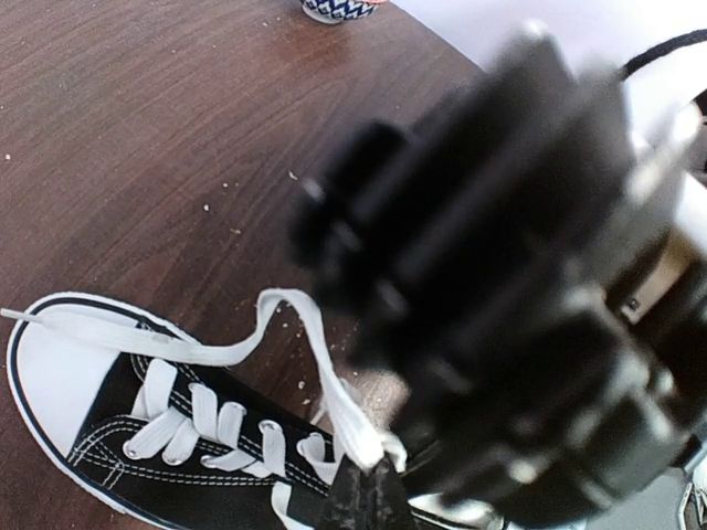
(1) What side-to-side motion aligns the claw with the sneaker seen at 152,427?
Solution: 82 mm to the left.
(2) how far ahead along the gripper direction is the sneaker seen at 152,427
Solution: 21 mm.
